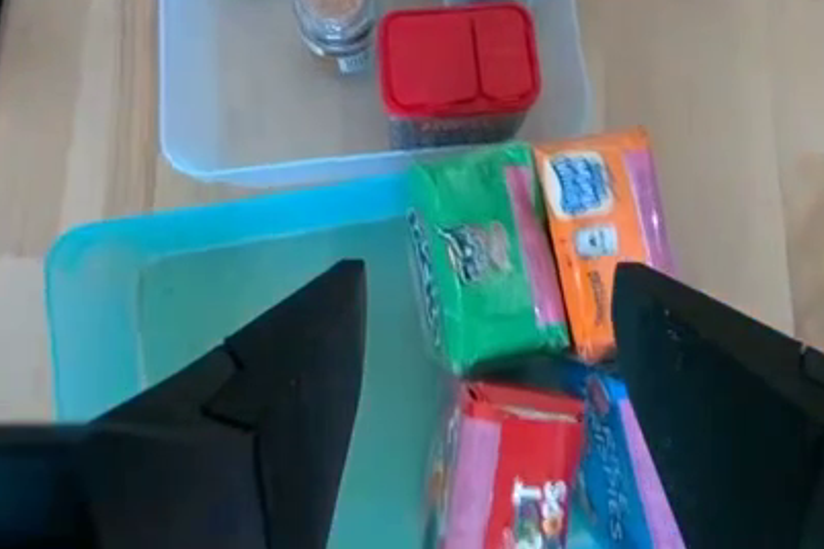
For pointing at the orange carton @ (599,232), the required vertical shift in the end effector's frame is down.
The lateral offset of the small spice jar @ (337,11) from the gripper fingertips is 0.05 meters left.
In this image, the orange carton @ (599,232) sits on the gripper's right.
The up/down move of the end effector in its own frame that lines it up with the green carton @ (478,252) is 0.04 meters down.
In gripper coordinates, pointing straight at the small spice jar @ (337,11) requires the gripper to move up.
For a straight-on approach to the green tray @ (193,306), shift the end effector 0.13 meters left and 0.12 meters down.
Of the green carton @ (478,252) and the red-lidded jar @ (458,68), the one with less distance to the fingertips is the green carton.
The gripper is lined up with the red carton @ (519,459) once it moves 0.02 meters right and 0.10 meters down.
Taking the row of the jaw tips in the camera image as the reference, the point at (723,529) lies below it.
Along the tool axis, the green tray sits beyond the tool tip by 0.19 meters.
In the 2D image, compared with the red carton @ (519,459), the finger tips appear higher.
